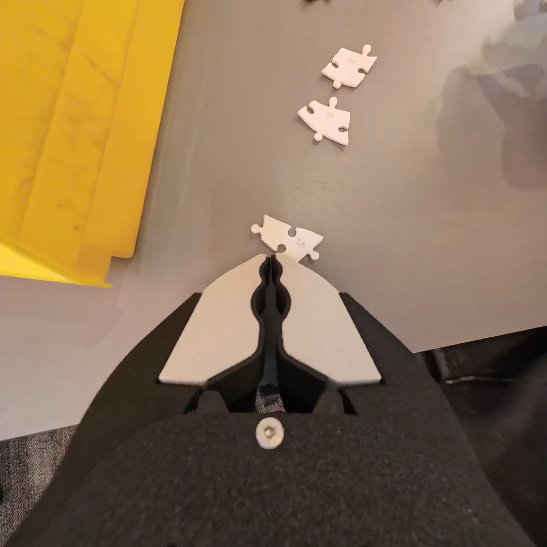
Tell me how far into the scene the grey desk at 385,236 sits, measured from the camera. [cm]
15.6
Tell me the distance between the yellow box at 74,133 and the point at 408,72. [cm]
22.0
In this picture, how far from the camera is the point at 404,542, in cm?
3.6
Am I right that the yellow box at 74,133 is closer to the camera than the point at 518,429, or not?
Yes
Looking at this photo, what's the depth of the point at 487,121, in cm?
17.3
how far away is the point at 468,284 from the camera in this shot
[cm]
15.7
